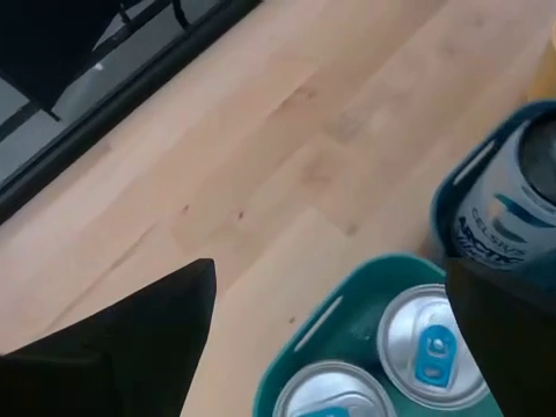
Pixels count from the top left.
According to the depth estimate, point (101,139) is 0.392 m from the camera.
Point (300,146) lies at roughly 0.354 m from the camera.
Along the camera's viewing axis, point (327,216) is 0.326 m out.
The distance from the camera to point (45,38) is 1.360 m.
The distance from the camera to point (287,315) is 0.302 m.
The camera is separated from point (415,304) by 0.164 m.
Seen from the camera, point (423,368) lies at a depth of 0.154 m.
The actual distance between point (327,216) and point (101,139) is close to 0.243 m.
